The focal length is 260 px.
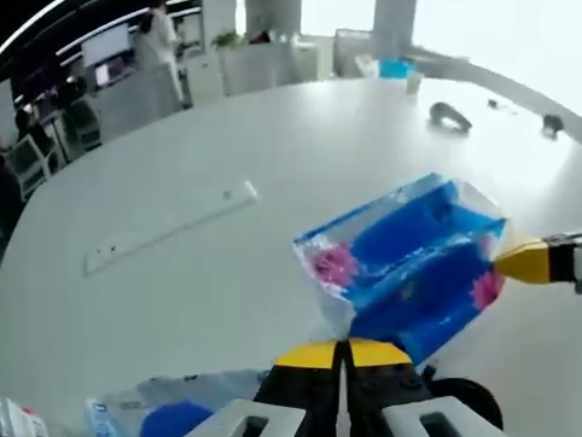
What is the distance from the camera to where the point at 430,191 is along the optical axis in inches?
6.51

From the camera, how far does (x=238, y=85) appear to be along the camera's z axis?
3.948 ft

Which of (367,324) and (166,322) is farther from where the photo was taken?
(166,322)

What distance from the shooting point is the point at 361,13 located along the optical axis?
2.256 m

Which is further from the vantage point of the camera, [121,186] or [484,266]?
[121,186]

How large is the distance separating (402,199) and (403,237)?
29mm

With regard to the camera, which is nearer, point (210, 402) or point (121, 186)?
point (210, 402)

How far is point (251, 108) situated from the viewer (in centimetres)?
68.6

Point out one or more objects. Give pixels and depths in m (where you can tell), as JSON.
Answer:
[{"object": "plastic bottle", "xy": [27, 430]}, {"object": "blue-and-clear packet", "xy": [166, 423]}, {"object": "cup", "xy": [412, 81], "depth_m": 0.800}, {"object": "white table", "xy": [226, 163], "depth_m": 0.452}, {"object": "blue tissue pack", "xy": [407, 266], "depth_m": 0.134}, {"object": "long white strip", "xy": [172, 227], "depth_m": 0.337}]

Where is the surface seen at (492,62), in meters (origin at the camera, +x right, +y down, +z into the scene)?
(1.507, -1.299, 1.275)

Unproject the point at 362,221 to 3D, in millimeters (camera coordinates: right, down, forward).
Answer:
(46, 2, 160)

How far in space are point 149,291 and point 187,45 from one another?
18.285 ft

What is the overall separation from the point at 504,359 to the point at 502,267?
0.121 meters

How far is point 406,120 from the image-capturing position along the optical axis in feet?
1.898

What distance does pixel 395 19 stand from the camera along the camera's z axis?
1.867m

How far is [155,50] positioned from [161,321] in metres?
2.374

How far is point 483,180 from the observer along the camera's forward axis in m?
0.373

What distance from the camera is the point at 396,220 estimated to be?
15.8 cm
